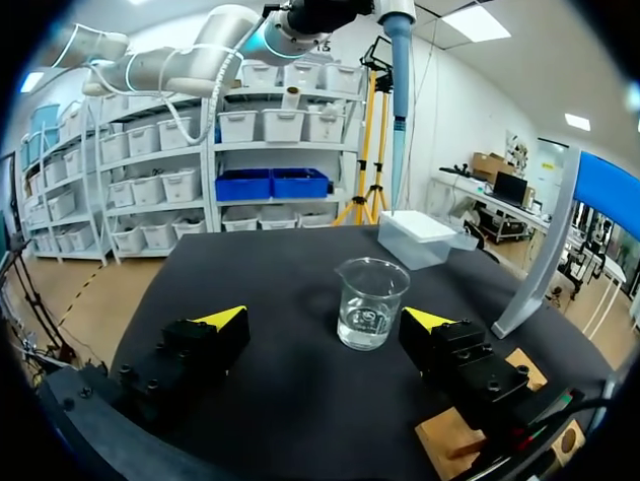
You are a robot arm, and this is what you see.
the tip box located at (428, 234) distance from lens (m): 0.33
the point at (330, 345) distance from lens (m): 0.21
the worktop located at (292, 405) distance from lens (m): 0.14
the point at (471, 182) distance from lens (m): 1.61
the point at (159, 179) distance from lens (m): 1.32
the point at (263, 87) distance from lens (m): 1.25
